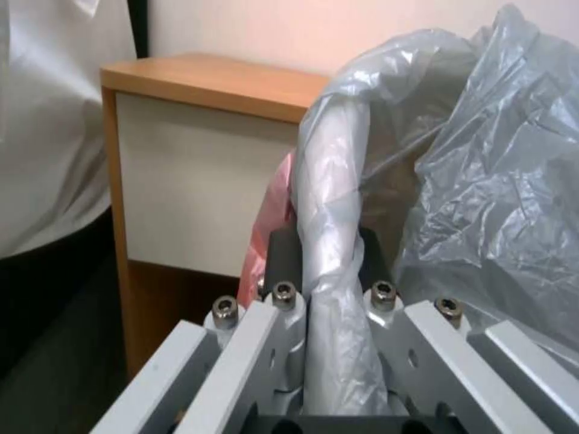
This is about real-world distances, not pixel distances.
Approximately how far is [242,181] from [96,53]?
0.24m

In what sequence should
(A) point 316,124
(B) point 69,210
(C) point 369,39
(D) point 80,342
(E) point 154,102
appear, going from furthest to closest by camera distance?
(C) point 369,39 > (D) point 80,342 > (B) point 69,210 > (E) point 154,102 > (A) point 316,124

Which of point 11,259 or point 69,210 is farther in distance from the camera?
point 69,210

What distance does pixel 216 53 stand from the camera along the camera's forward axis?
570mm

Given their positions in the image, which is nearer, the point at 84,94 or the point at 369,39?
the point at 84,94

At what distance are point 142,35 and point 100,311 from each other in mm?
390

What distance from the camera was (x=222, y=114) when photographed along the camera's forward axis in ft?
0.91

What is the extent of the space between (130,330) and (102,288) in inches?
6.72

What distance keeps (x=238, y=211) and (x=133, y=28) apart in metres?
0.42

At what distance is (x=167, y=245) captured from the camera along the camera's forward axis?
0.33 m

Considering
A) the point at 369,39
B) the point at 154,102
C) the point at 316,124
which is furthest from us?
the point at 369,39

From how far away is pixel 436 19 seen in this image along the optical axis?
0.53 metres

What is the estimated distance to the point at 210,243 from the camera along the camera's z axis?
12.87 inches

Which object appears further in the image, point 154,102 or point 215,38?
point 215,38

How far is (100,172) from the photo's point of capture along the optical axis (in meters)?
0.38

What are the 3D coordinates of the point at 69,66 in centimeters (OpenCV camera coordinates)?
(-24.2, -12.5, 31.9)

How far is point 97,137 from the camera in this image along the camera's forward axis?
1.191 ft

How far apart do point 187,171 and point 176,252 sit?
0.253 feet

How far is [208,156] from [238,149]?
0.03 metres

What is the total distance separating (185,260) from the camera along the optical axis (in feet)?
1.10

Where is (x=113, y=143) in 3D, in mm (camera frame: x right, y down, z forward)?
(-179, -57, 296)

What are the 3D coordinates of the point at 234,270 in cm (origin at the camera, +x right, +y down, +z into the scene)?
(-6.3, 4.5, 33.7)

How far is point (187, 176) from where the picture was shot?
302mm
